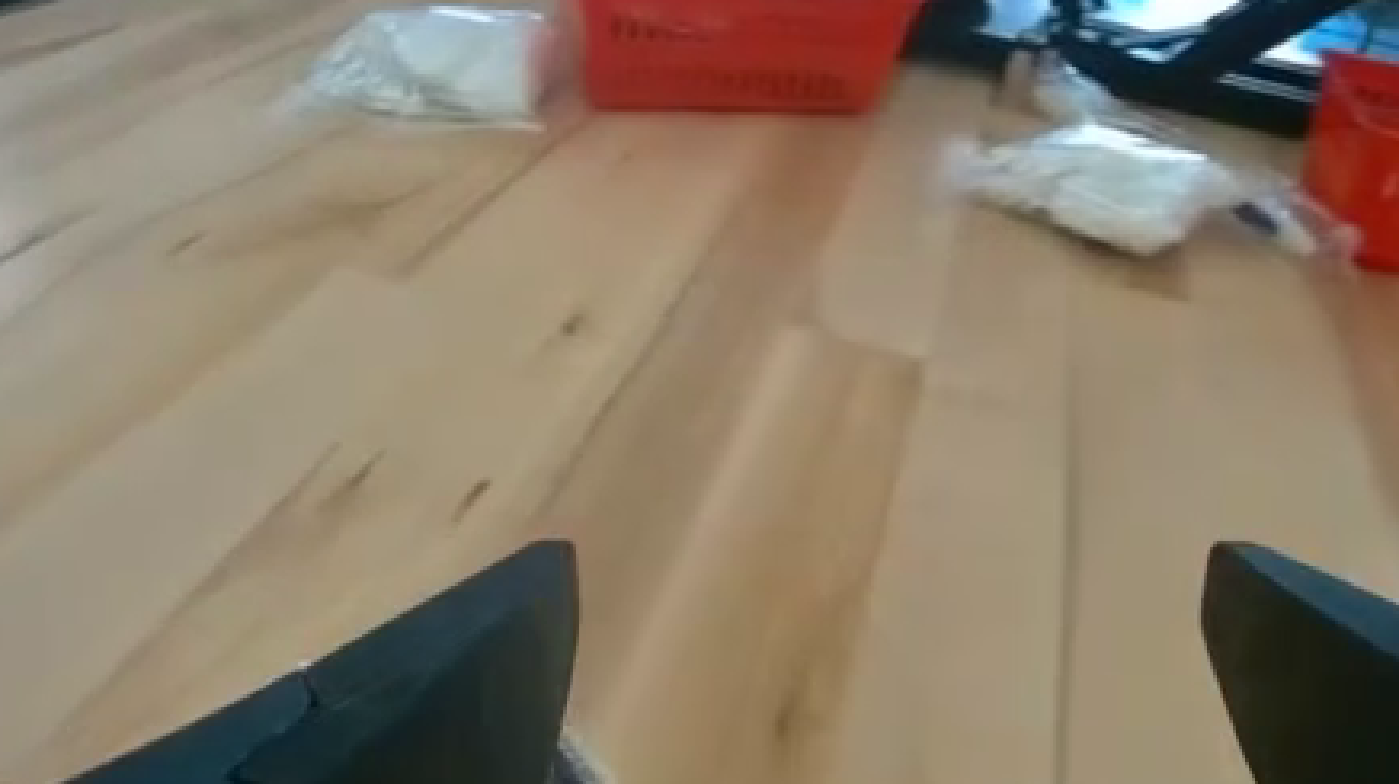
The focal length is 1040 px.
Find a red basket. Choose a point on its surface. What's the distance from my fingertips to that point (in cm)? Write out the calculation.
Where the fingertips would meet: pixel (912, 571), depth ≈ 11.0 cm
Red basket: pixel (741, 14), depth ≈ 42.4 cm
Forward = object depth − fingertip depth = 42.4 − 11.0 = 31.4 cm
Right of the fingertips ≈ -4.1 cm
Down from the fingertips ≈ -17.3 cm
Distance = √(forward² + right² + down²) = √(31.4² + (-4.1)² + (-17.3)²) = 36.1 cm
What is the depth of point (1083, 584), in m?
0.248
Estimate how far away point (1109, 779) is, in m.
0.206
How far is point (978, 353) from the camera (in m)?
0.324
